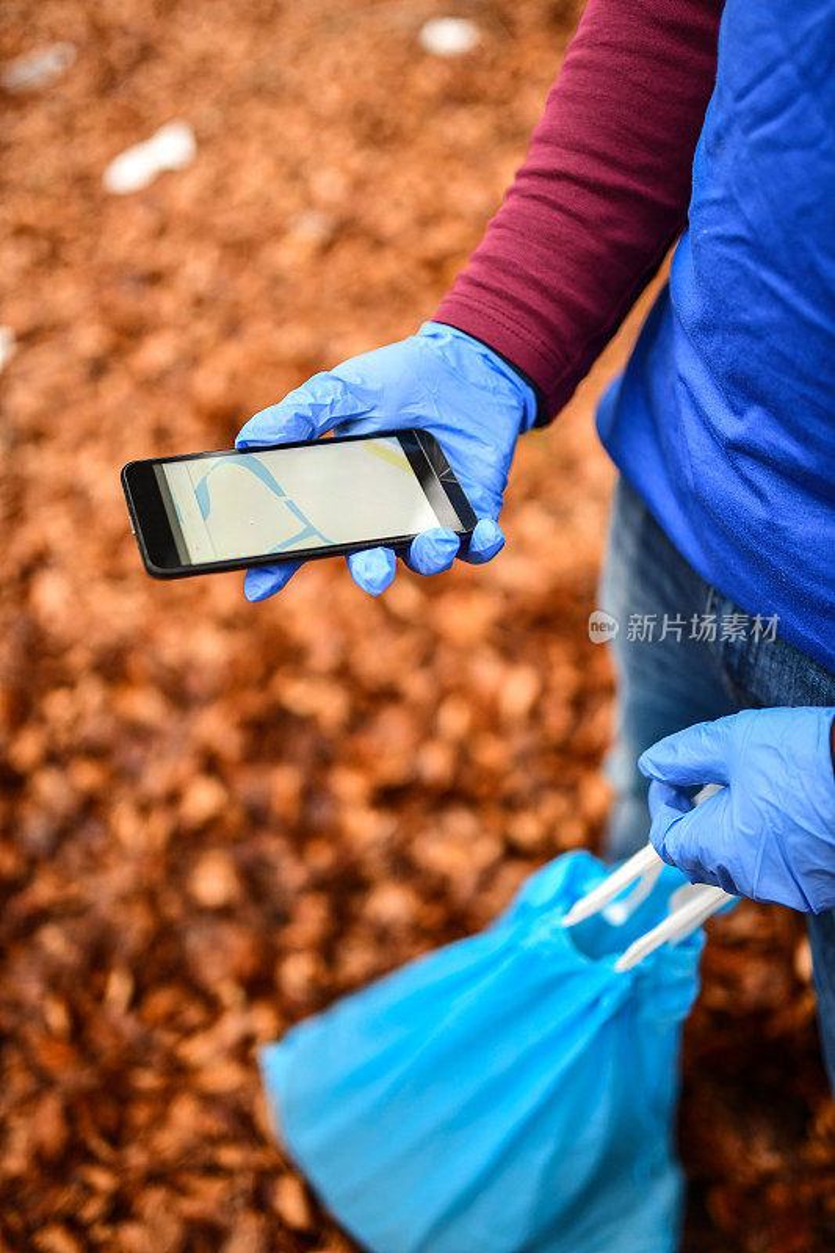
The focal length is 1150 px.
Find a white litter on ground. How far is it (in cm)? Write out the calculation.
Position in the image: (151, 158)
Edge pixels: (105, 187), (193, 133)
Size in pixels = sqrt((193 - 105)^2 + (187 - 133)^2) = 103 px
Real size ≈ 10.7 cm
Distance from the camera = focal length * real size / size in pixels = 1150 * 10.7 / 103 = 119.5 cm
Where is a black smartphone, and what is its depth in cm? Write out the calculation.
Position in the image: (292, 503)
Edge pixels: (132, 519), (458, 484)
Size in pixels = sqrt((458 - 132)^2 + (519 - 484)^2) = 328 px
Real size ≈ 12.7 cm
Distance from the camera = focal length * real size / size in pixels = 1150 * 12.7 / 328 = 44.5 cm
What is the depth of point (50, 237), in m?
1.120
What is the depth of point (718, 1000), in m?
0.651
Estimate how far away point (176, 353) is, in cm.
99.6
